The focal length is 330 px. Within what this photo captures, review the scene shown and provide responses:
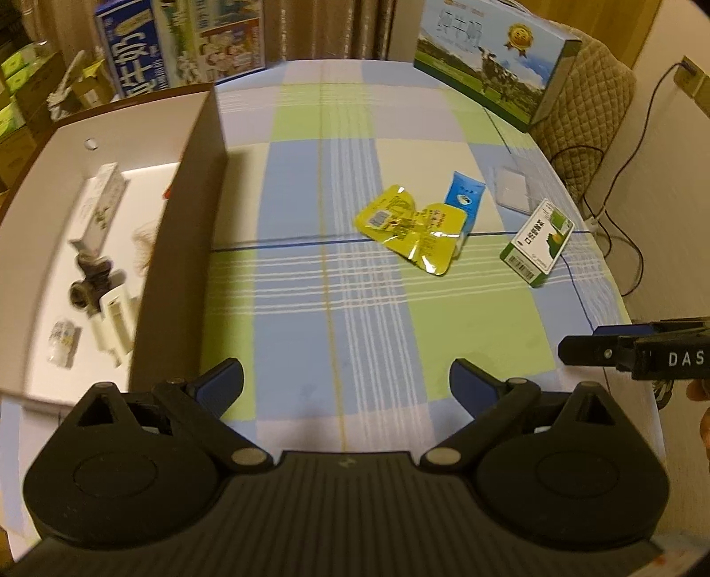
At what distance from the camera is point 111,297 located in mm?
254

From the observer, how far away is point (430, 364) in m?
0.279

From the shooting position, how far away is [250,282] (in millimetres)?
308

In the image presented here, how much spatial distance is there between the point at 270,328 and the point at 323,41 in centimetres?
145.1

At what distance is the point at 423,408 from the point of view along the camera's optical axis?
0.258 metres

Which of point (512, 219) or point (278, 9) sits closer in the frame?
point (512, 219)

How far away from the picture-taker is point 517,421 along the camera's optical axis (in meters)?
0.072

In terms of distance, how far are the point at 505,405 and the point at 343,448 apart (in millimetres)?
193

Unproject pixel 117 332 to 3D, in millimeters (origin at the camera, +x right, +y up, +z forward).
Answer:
(-204, -46, 240)

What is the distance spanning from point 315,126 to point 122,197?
0.283 meters

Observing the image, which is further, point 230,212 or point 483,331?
point 230,212

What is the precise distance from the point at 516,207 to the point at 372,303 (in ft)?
0.787

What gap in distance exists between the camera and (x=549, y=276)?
336mm

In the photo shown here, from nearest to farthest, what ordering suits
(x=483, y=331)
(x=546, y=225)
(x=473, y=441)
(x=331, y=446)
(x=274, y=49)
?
(x=473, y=441)
(x=331, y=446)
(x=483, y=331)
(x=546, y=225)
(x=274, y=49)

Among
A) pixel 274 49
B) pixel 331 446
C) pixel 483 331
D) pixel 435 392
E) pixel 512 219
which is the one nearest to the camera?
pixel 331 446

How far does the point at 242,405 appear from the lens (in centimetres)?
24.9

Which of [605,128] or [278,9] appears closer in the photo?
[605,128]

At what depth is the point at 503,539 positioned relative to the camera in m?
0.036

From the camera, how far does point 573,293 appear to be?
1.068 feet

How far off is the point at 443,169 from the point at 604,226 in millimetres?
721

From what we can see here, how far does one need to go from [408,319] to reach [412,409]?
0.083m

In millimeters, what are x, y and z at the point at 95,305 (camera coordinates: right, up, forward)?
(-243, -24, 250)

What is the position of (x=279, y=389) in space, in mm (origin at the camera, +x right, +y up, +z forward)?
(-56, -91, 259)
